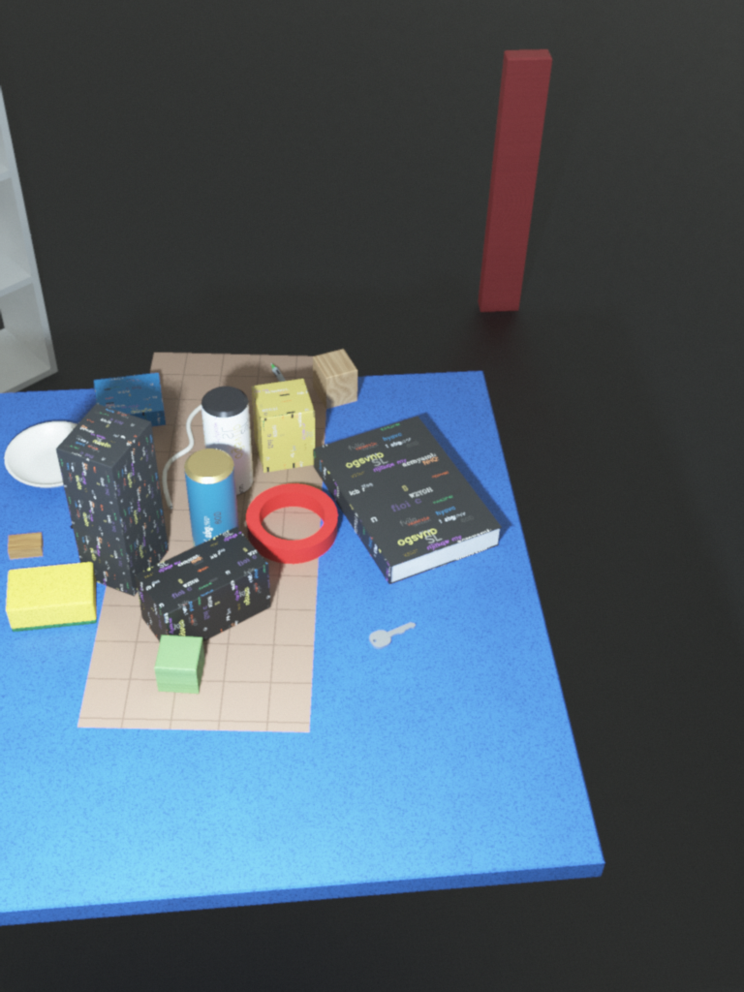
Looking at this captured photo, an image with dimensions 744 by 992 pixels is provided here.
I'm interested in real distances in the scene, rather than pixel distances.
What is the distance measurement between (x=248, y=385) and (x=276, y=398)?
0.161m

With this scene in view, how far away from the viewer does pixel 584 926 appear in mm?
2035

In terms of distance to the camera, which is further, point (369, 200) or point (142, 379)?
point (369, 200)

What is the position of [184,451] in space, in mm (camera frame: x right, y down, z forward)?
(-230, -54, 1540)

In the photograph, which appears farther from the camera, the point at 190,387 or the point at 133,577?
the point at 190,387

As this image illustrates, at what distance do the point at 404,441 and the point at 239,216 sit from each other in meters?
2.072

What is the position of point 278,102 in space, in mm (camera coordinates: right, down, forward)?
(-289, -1216, 3875)

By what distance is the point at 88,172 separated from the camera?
356.8 centimetres

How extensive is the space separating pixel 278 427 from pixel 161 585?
0.270 metres

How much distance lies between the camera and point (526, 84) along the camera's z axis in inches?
107.16

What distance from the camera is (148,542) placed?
4.513 ft

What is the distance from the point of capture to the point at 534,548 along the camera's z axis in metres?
2.607

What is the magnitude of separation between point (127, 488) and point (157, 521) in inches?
3.95

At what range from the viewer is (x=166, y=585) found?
4.269 feet

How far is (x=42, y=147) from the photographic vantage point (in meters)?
3.656

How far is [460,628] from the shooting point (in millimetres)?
1366
